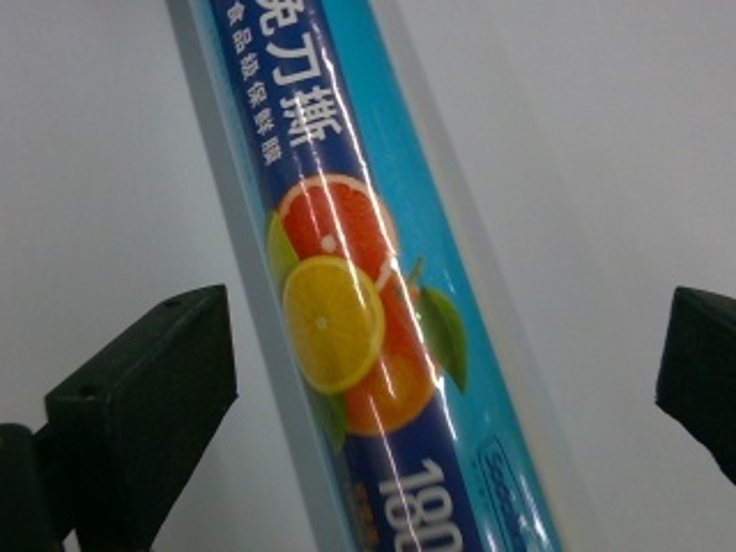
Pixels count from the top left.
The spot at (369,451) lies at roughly 0.120 m from the camera.
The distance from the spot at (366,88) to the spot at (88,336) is 0.116 m.
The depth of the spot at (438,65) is 0.225 m.
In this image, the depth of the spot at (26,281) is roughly 0.167 m.
